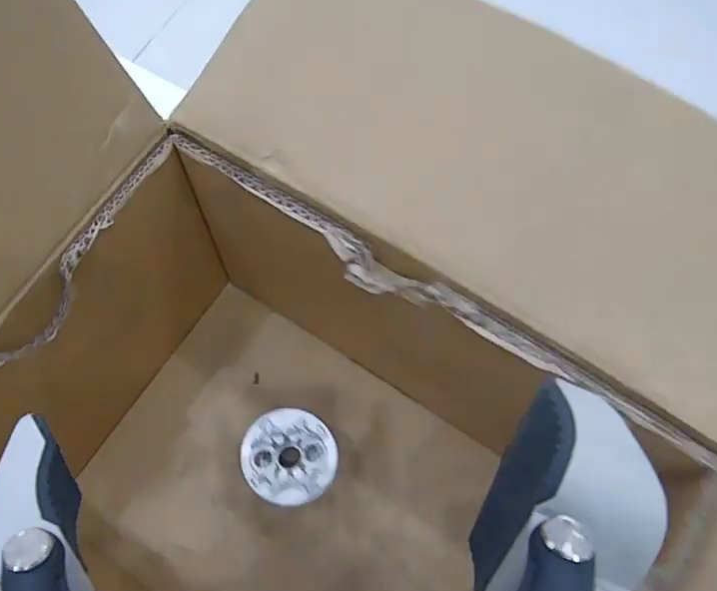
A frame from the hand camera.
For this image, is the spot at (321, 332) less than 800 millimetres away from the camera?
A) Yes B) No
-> A)
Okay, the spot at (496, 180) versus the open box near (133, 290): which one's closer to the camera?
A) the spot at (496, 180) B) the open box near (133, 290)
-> A)
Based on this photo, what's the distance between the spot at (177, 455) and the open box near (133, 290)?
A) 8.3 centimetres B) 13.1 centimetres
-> B)
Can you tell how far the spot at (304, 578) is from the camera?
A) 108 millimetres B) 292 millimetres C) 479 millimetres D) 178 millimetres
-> B)
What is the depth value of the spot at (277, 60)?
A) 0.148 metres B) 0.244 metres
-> B)
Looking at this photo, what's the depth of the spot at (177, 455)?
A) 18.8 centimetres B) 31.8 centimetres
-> B)
